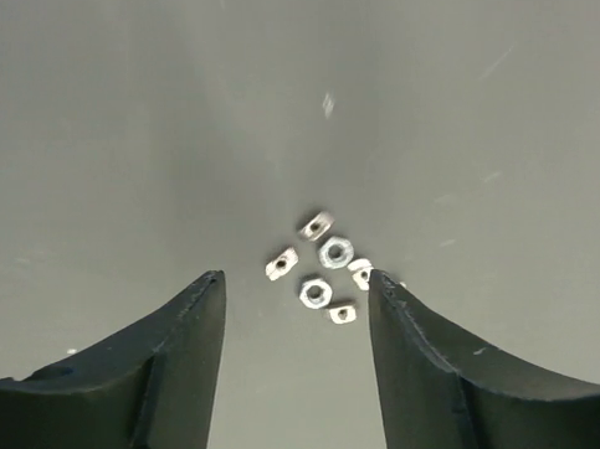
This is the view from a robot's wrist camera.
camera depth of the surface at [596, 68]: 202 mm.
nuts in frame: Yes.
range the surface at [154, 151] to the surface at [589, 174]: 186 mm.
